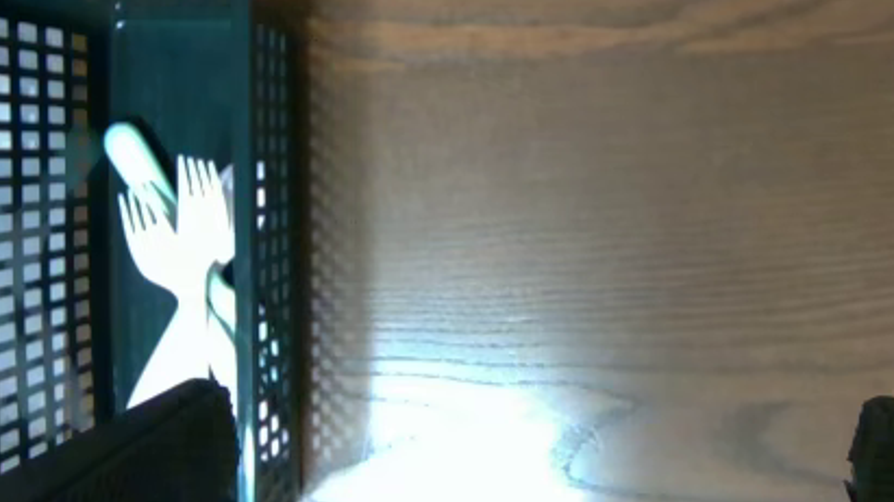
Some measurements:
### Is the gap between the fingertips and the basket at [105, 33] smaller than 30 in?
yes

